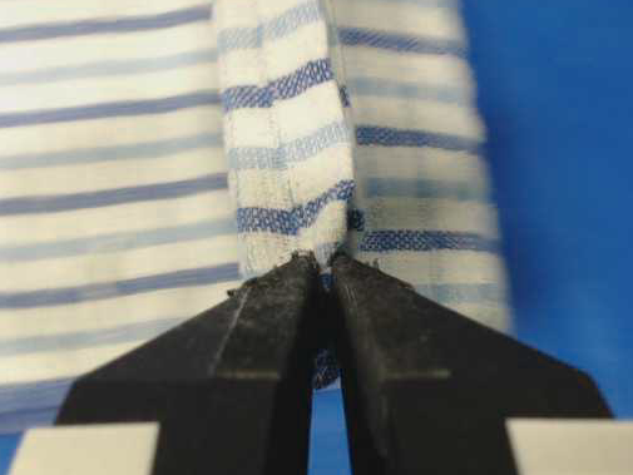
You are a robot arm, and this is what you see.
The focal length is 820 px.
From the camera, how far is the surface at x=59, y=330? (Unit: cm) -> 23.0
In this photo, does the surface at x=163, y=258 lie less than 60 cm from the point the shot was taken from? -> Yes
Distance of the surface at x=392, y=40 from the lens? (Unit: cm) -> 27.0
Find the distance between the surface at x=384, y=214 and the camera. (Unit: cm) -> 25.3
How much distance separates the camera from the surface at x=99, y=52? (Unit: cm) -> 25.3
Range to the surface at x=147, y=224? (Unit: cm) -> 23.9
